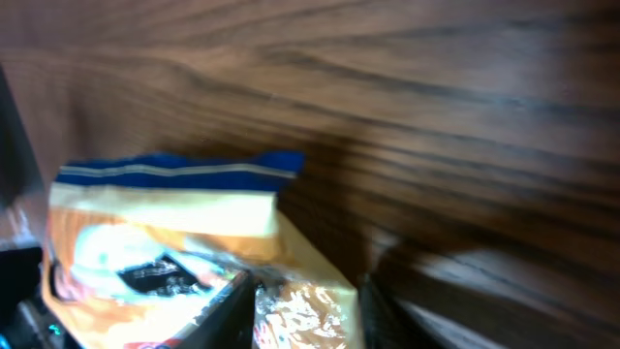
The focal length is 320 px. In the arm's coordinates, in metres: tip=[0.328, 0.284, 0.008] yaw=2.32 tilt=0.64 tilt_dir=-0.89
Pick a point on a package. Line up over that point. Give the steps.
Package: pixel (169, 227)
Going straight down, the gripper lands at: (306, 288)
Offset right in the picture ≈ -0.044 m
Offset up in the picture ≈ 0.013 m
Picture right, in the arm's axes = (cos(yaw), sin(yaw)) = (cos(2.32), sin(2.32)) = (-0.681, 0.732)
Picture up, in the arm's axes = (-sin(yaw), cos(yaw)) = (-0.732, -0.681)
Move = offset right × picture right + offset up × picture up = -0.044 × (-0.681, 0.732) + 0.013 × (-0.732, -0.681) = (0.020, -0.041) m
New position = tip + move = (0.328, 0.284) + (0.020, -0.041) = (0.348, 0.243) m
Distance to move = √(0.020² + (-0.041)²) = 0.046 m
Already lined up (within 0.02 m)? 0.046 ≥ 0.02, so no
